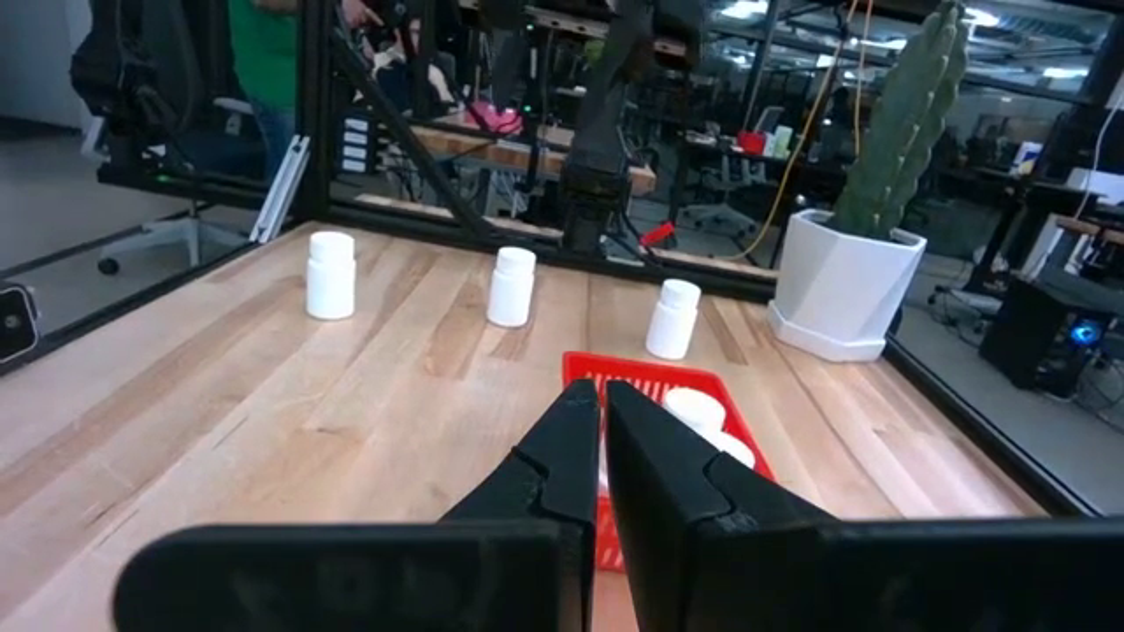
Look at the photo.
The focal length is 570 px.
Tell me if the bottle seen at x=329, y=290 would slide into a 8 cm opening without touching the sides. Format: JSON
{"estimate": true}
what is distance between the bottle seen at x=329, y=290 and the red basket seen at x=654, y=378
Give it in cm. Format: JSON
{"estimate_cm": 29.2}
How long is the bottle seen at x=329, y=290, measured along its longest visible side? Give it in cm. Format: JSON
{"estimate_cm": 7.5}
